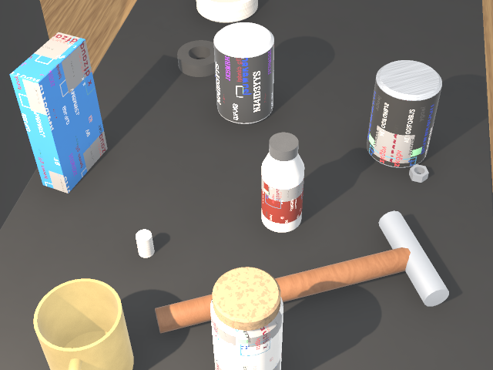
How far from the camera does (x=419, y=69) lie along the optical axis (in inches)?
32.11

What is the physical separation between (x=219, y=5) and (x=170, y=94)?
0.615ft

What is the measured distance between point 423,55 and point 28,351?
67.1 cm

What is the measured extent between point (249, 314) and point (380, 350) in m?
0.179

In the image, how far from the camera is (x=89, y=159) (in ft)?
2.817

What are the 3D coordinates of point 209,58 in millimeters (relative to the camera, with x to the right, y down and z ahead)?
(-52, -175, 993)

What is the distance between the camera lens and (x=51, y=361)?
616 millimetres

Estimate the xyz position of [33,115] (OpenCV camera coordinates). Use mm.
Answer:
(-228, -75, 763)

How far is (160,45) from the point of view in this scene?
1.053 meters

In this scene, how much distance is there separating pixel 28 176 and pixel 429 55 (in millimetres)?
994

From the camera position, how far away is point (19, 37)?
1512 millimetres

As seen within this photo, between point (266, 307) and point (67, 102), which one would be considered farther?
point (67, 102)

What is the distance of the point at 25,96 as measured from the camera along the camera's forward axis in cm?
74.7

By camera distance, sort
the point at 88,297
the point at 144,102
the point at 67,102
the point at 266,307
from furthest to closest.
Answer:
the point at 144,102 → the point at 67,102 → the point at 88,297 → the point at 266,307

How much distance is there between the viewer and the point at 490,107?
207.5 cm

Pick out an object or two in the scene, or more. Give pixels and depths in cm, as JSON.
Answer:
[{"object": "jar", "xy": [246, 321], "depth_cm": 56.4}, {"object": "nut", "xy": [419, 170], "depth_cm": 85.0}]

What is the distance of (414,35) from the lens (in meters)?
1.063

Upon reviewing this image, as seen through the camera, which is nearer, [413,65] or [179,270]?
[179,270]
